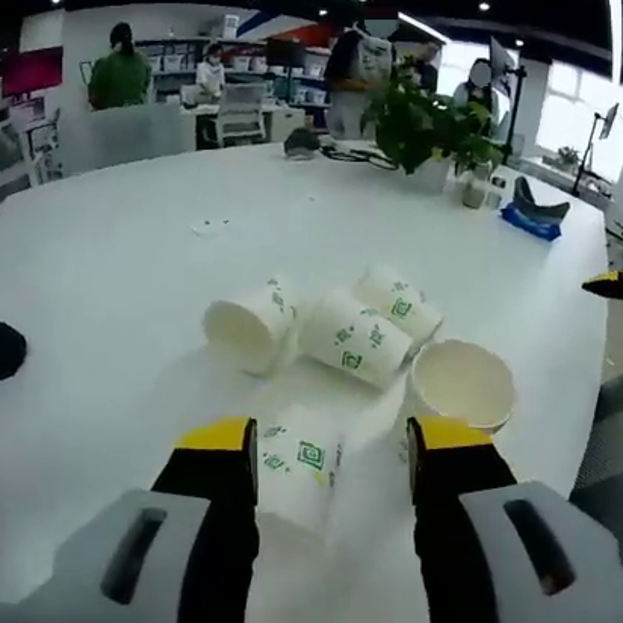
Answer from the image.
[request] In the real world, how wide is the white paper cup at pixel (244, 330)? I need it in millimeters. No need to be exact. Just the number.
[reply] 62
